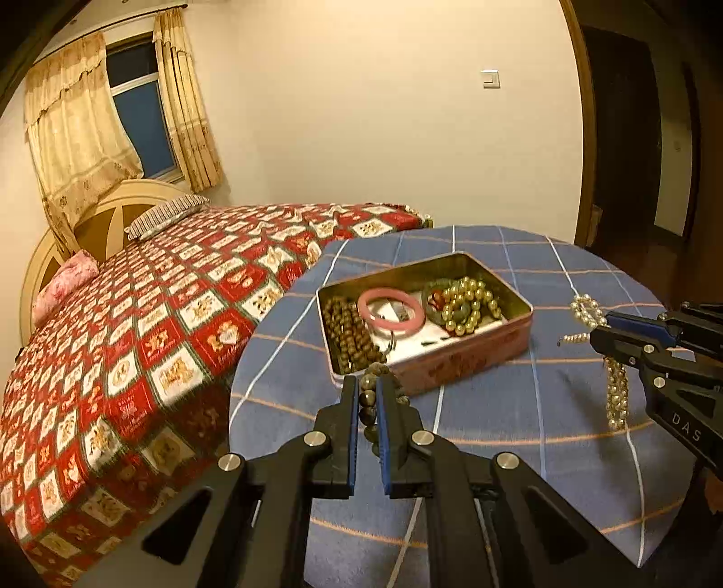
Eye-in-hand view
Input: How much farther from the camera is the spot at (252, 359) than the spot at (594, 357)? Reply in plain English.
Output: Roughly 0.083 m farther from the camera.
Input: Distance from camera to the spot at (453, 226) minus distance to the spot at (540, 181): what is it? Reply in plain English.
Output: Estimated -0.526 m.
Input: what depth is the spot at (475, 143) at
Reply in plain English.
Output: Close to 1.123 m.
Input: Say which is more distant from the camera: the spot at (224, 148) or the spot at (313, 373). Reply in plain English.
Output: The farther one is the spot at (224, 148).
